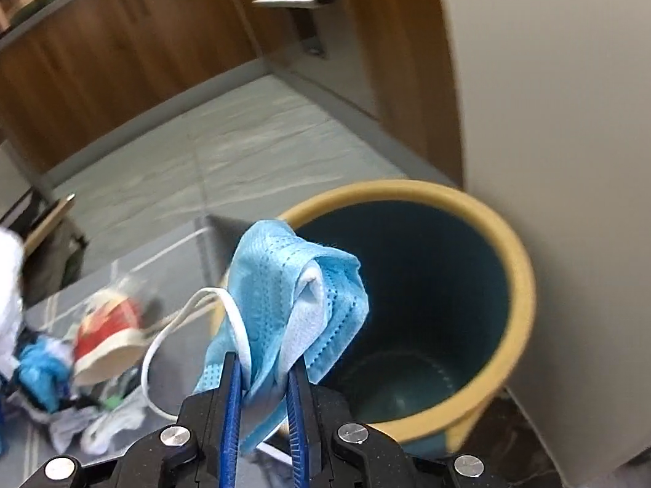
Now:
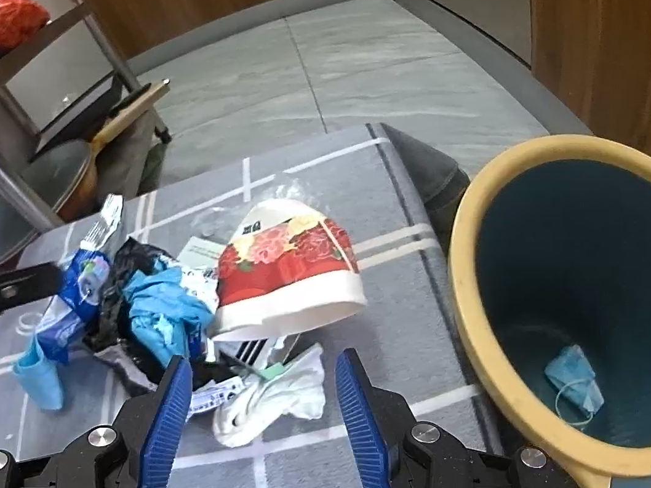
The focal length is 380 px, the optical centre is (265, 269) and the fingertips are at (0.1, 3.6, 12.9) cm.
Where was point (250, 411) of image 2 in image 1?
[101, 429]
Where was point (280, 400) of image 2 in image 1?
[119, 420]
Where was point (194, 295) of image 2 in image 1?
[54, 354]
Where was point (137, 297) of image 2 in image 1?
[22, 359]
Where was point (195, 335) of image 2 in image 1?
[59, 380]
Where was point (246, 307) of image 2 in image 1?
[85, 359]
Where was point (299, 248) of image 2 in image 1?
[111, 319]
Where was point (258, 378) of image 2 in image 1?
[107, 407]
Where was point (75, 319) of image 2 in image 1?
out of view
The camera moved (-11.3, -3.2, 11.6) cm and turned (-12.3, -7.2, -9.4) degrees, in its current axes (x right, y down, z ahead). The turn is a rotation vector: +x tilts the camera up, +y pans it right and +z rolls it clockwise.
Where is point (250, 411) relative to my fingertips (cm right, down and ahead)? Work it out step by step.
Match in image 1: (101, 429)
Lens distortion: too large to triangulate
Estimated depth ~ 21.5 cm
Right of the camera ~ -0.9 cm
Down from the camera ~ 8.5 cm
From the fingertips = (right, down, depth) - fingertips = (-0.9, 8.5, 21.5) - (0.1, 3.6, 12.9) = (-1.0, 4.9, 8.6) cm
Between the fingers? no
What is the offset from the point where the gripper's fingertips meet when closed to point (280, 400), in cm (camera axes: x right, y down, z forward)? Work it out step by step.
Match in image 1: (119, 420)
Lens distortion: too large to triangulate
Estimated depth ~ 21.5 cm
Right of the camera ~ 0.9 cm
Down from the camera ~ 7.8 cm
From the fingertips = (right, down, depth) - fingertips = (0.9, 7.8, 21.5) - (0.1, 3.6, 12.9) = (0.8, 4.2, 8.6) cm
Between the fingers? no
